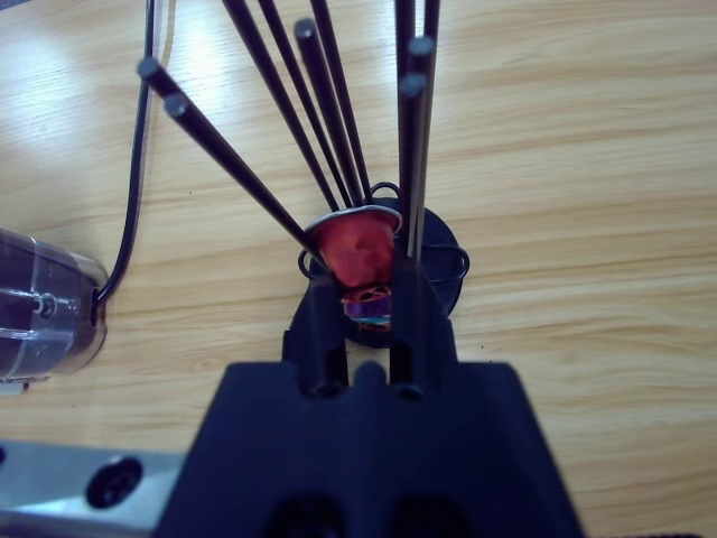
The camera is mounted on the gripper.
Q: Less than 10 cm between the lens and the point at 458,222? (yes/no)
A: no
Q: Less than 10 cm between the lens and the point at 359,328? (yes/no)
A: no
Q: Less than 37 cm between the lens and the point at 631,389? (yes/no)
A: yes
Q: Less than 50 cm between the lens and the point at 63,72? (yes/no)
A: yes
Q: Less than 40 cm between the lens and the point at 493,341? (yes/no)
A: yes
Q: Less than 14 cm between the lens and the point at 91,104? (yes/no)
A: no
